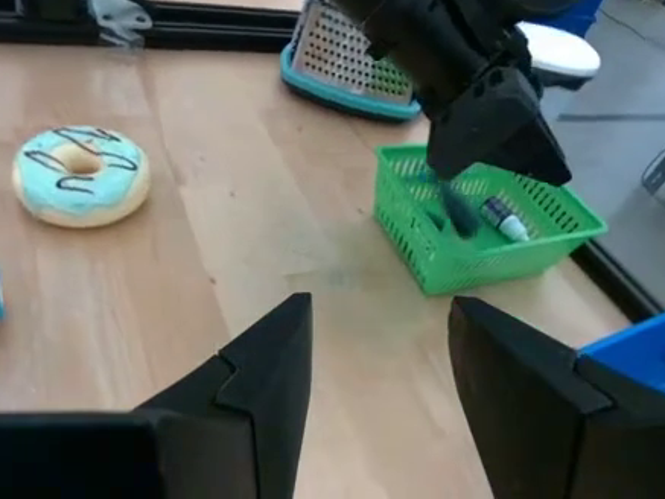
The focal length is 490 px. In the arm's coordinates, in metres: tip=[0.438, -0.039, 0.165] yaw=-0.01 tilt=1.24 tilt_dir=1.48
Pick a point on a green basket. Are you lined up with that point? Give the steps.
Green basket: pixel (455, 263)
Going straight down, the gripper lands: below the image
Offset right in the image ≈ 0.097 m
Offset up in the image ≈ 0.157 m
Image right, in the arm's axes = (cos(yaw), sin(yaw)) = (cos(-0.01), sin(-0.01)) = (1.000, -0.010)
Image up, in the arm's axes = (-sin(yaw), cos(yaw)) = (0.010, 1.000)
Move = offset right * image right + offset up * image up = 0.097 * (1.000, -0.010) + 0.157 * (0.010, 1.000) = (0.099, 0.156) m
Target = tip + move = (0.438, -0.039) + (0.099, 0.156) = (0.537, 0.117) m
Distance to move = sqrt(0.099^2 + 0.156^2) = 0.185 m
Lined up (within 0.02 m)? 0.185 >= 0.02, so no
